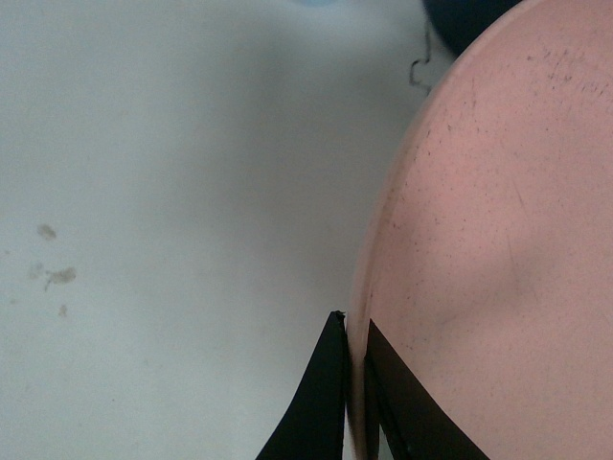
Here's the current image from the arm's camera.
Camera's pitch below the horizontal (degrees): 80
